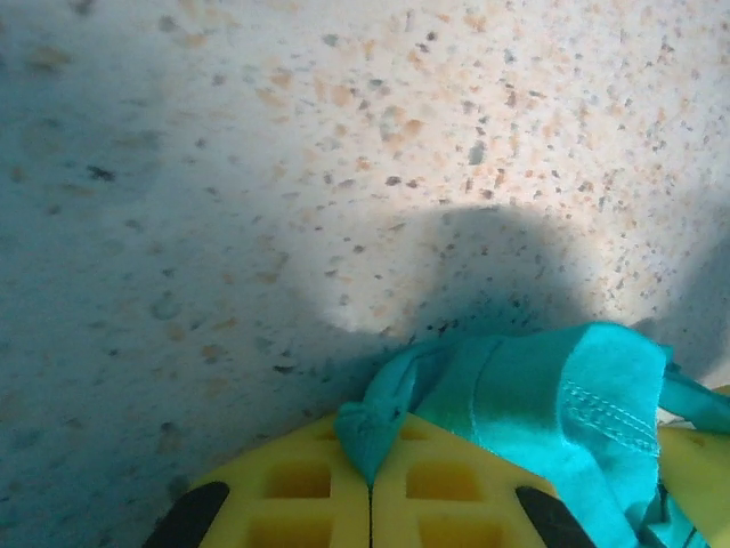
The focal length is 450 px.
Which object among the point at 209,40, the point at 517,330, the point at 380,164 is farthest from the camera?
the point at 517,330

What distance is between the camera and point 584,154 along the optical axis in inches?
4.51

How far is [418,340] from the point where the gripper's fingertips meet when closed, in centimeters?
2.3

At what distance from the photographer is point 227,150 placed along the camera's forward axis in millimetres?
65

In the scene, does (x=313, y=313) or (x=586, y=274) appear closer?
(x=313, y=313)

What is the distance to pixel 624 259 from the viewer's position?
142mm

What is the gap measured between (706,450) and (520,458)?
115mm

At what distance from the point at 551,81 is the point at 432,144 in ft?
0.122

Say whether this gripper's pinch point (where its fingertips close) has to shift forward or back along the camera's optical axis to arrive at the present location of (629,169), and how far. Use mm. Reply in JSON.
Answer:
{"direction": "forward", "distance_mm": 36}

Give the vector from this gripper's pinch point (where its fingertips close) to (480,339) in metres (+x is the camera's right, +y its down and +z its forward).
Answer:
(0.025, -0.019, 0.010)

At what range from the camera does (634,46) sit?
0.114m

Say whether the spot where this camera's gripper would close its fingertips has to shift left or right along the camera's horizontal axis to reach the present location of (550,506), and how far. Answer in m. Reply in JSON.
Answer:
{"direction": "right", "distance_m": 0.023}

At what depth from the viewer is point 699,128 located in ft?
0.481

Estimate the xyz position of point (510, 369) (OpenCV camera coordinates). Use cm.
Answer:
(2.9, 1.9, 8.9)

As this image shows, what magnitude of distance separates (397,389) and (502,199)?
1.92 inches

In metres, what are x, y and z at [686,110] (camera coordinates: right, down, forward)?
(0.101, -0.051, 0.138)

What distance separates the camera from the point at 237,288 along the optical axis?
0.072 meters

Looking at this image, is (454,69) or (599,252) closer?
(454,69)

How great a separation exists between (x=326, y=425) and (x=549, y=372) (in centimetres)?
4.3

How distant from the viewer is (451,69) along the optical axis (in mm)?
83

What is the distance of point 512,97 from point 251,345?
73mm

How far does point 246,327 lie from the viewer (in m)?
0.074

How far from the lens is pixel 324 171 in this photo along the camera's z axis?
2.93 inches

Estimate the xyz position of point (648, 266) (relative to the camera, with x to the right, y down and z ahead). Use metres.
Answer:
(0.099, -0.002, 0.153)

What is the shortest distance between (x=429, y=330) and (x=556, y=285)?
4.7 centimetres

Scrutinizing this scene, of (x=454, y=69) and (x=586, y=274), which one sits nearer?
(x=454, y=69)

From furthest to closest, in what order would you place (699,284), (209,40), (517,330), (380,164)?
(699,284), (517,330), (380,164), (209,40)
